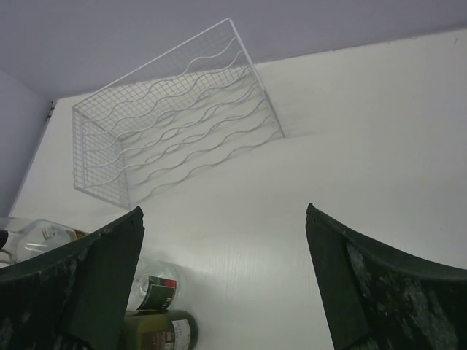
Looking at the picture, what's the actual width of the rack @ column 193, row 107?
0.421 meters
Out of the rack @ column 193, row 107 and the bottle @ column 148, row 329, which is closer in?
the bottle
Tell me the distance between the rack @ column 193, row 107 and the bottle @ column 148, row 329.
0.474 meters
